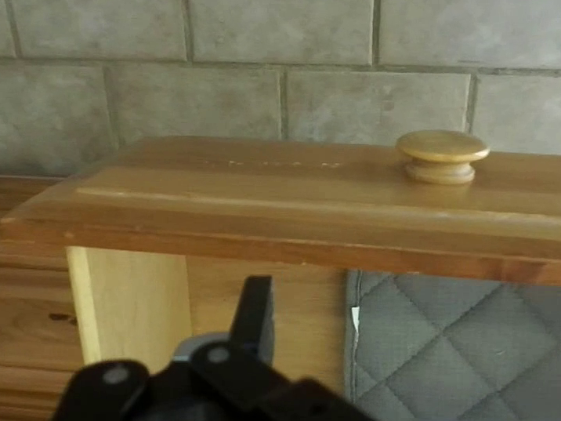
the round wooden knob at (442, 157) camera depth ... 261 millimetres
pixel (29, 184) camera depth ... 1036 millimetres
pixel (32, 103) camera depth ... 1060 millimetres
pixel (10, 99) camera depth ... 1068 millimetres
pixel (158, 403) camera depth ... 111 millimetres
